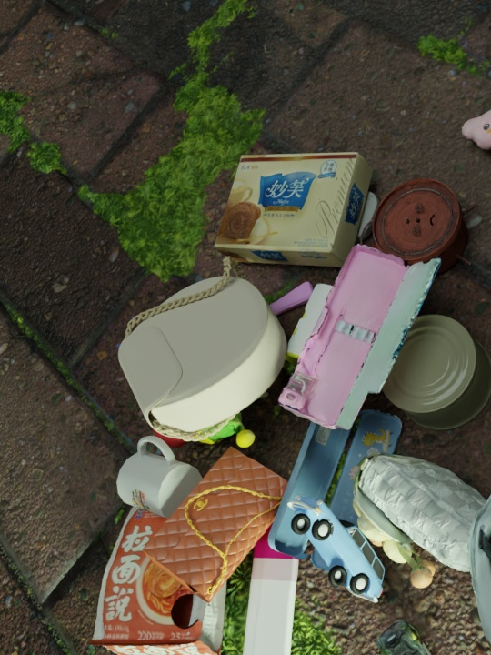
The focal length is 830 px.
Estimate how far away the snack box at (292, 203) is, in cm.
119.5
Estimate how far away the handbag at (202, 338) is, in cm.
108.3
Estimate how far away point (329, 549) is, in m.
0.932
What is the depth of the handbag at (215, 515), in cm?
105.0
